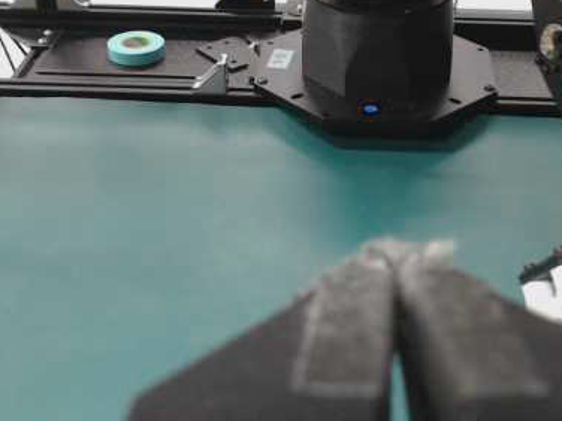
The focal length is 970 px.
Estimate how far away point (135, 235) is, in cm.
63.4
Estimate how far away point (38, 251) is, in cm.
61.9
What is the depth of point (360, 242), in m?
0.633
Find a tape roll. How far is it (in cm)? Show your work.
Position in the image: (138, 48)
Endpoints: (106, 49), (165, 49)
Size in pixels = 165 − 106 = 59 px
Actual size ≈ 5.0 cm
Distance from the camera = focal length × actual size / size in pixels = 970 × 5.0 / 59 = 82.2 cm
